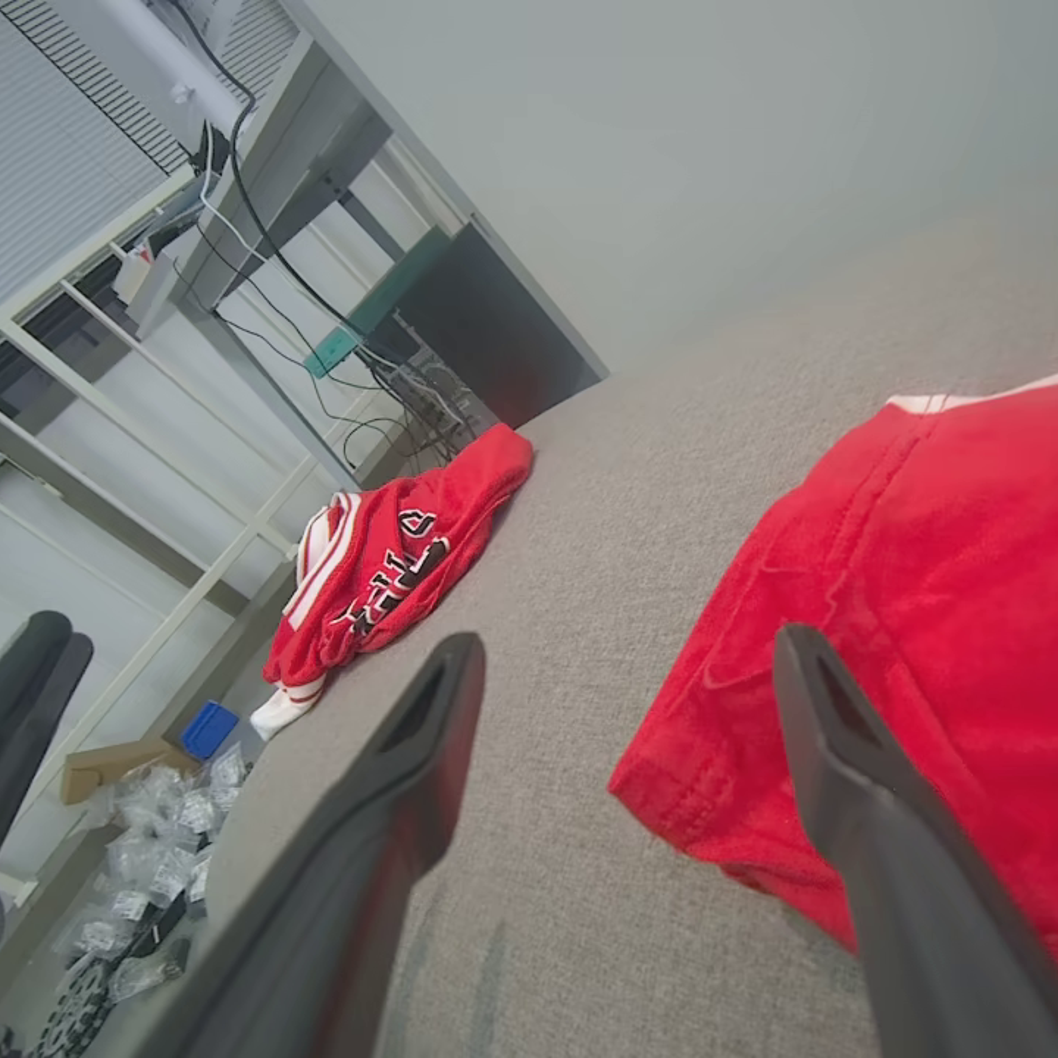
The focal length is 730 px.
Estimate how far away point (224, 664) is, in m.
2.34
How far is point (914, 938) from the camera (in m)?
0.07
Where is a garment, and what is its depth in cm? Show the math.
Pixel: (396, 538)
Edge pixels: (272, 642), (524, 439)
Span in pixels = sqrt((524 - 272)^2 + (642 - 439)^2) = 324 px
True span: about 25.8 cm
Depth = focal length * true span / span in pixels = 730 * 25.8 / 324 = 58.1 cm
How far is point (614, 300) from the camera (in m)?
0.89
